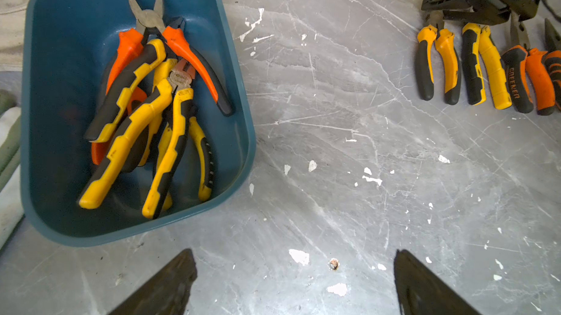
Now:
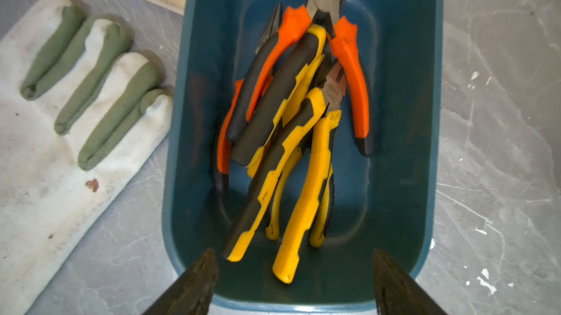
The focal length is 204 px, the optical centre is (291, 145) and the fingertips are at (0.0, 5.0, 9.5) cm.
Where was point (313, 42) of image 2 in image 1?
[151, 49]
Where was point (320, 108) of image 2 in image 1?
[166, 89]
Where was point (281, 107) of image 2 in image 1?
[123, 93]
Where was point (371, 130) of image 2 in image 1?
[223, 95]
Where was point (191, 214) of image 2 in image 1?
[62, 197]
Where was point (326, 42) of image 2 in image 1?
[166, 49]
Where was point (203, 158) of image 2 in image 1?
[74, 156]
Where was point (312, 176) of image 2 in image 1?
[169, 135]
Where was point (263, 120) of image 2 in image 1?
[108, 105]
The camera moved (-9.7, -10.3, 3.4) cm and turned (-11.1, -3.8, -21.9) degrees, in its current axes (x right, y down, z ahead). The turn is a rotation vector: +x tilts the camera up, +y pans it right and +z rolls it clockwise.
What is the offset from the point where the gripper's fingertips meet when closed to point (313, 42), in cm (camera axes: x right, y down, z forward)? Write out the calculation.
Match in image 1: (151, 49)
Lens distortion: small
Corrected for the turn = (151, 49) rotated by (11.1, 3.8, 21.9) degrees = (209, -49)
Disparity in x = 209 - 313 = -104 px
Pixels from centre = 209 - 291 = -82 px
Depth = (focal length · move right - pixels from centre · move ahead) / disparity = (204 · (-9.7) - (-82) · 3.4) / (-104) = (-1978.8 - (-278.8)) / (-104) = -1700 / (-104) = 16.3 cm
Right of the camera ≈ 1.7 cm
Down from the camera ≈ -7.7 cm
Offset = (right, down, depth) - fingertips = (1.7, -7.7, 16.3) - (0.0, 5.0, 9.5) = (1.7, -12.7, 6.8) cm
Between the fingers? no
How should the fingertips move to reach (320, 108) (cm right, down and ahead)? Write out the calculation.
Match in image 1: (166, 89)
Lens distortion: small
Corrected for the turn = (166, 89) rotated by (11.1, 3.8, 21.9) degrees = (212, 3)
Disparity in x = 212 - 320 = -108 px
Pixels from centre = 212 - 291 = -79 px
Depth = (focal length · move right - pixels from centre · move ahead) / disparity = (204 · (-9.7) - (-79) · 3.4) / (-108) = (-1978.8 - (-268.6)) / (-108) = -1710.2 / (-108) = 15.8 cm
Right of the camera ≈ 2.2 cm
Down from the camera ≈ -2.7 cm
Offset = (right, down, depth) - fingertips = (2.2, -2.7, 15.8) - (0.0, 5.0, 9.5) = (2.2, -7.7, 6.3) cm
Between the fingers? no
